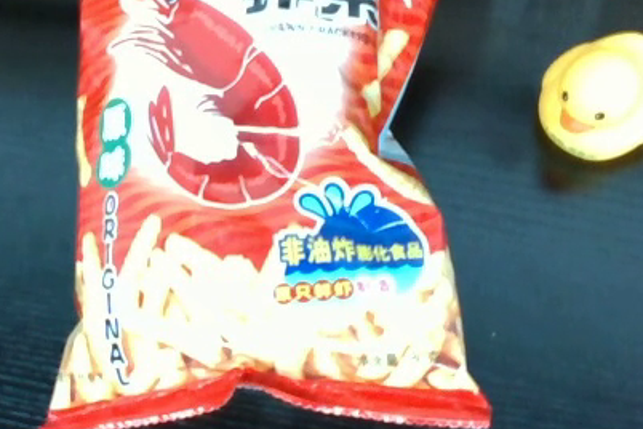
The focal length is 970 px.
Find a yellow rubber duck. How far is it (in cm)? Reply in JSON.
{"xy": [603, 103], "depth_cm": 36.4}
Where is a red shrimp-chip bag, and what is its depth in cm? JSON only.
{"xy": [255, 252], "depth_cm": 33.2}
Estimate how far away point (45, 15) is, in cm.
46.1
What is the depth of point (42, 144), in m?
0.434
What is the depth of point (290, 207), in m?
0.333
